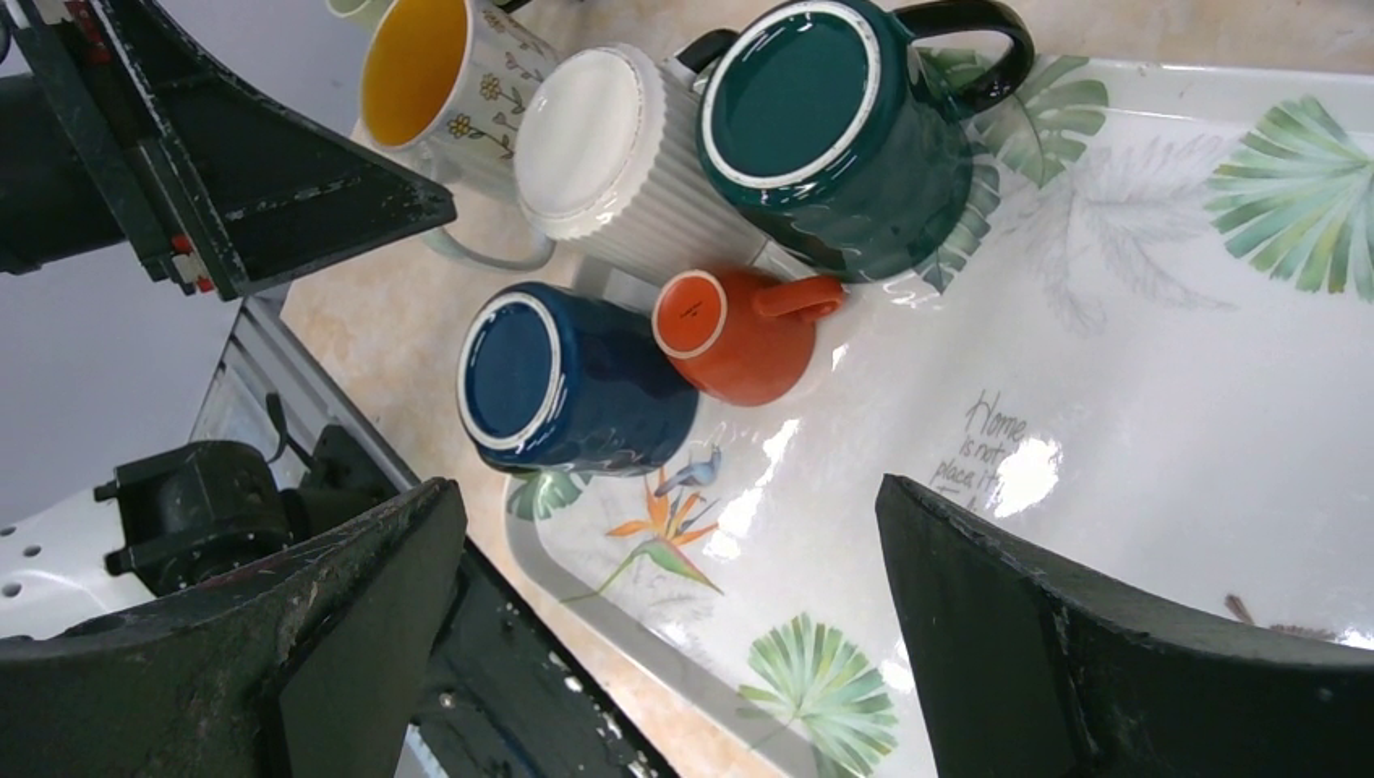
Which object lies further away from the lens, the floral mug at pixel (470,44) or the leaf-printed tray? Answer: The floral mug.
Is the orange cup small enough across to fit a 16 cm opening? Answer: Yep.
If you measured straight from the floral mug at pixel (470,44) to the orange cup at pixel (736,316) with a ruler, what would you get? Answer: 17.0 cm.
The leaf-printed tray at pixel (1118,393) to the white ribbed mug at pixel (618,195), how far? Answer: 19.9 cm.
